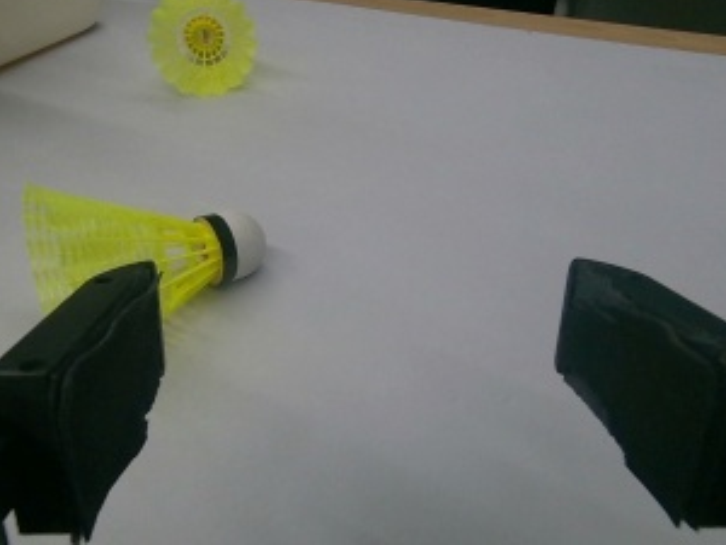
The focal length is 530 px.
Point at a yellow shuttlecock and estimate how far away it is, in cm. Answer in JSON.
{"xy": [202, 25], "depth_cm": 31.9}
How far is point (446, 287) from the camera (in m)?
0.20
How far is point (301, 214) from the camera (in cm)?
23.9
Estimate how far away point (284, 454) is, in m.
0.15
